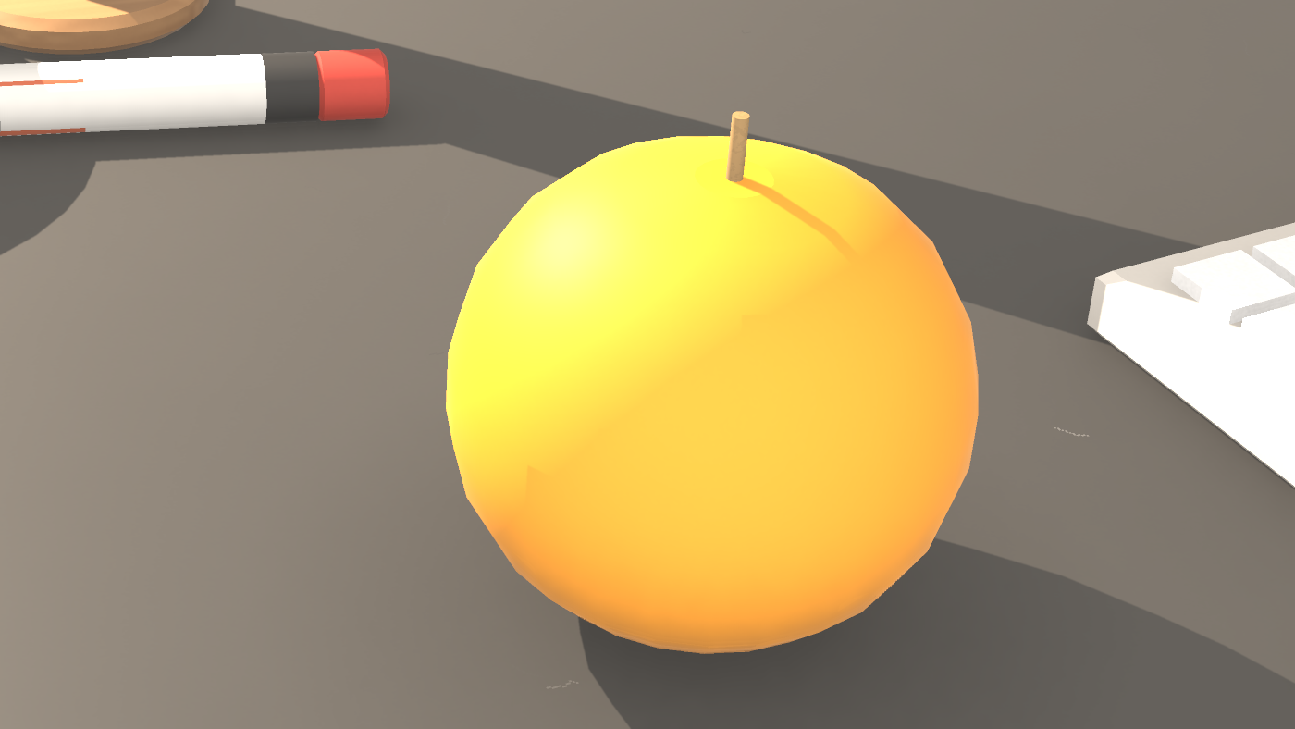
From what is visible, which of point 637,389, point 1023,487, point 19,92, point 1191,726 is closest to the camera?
point 637,389

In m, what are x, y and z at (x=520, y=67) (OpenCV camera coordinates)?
(-0.027, -0.062, 0.600)

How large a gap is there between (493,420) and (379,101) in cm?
17.4

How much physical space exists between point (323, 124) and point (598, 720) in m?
0.190

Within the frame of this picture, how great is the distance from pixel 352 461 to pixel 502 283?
74mm

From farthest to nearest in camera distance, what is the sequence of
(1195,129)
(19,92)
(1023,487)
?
(1195,129) > (19,92) > (1023,487)

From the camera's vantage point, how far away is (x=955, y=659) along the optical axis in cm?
44.1

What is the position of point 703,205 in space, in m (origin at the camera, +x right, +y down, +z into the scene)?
(0.008, -0.023, 0.405)

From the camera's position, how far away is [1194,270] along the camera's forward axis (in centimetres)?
51.4

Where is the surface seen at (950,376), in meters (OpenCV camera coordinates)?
(0.044, 0.002, 0.410)

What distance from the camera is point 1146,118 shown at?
602 millimetres

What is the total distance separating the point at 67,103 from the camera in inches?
21.73

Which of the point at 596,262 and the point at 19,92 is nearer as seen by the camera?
the point at 596,262

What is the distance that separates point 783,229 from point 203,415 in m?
0.126

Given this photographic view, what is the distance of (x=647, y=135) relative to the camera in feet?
1.898

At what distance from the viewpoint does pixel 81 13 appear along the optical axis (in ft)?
1.928

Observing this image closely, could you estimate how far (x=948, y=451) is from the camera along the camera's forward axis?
1.351 ft

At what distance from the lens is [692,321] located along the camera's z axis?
0.394m

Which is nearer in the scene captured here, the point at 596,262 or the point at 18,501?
the point at 596,262

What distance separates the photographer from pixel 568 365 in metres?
0.398

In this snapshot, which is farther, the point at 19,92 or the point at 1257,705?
the point at 19,92

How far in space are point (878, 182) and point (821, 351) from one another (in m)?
0.178

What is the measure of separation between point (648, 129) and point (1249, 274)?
13.1 centimetres
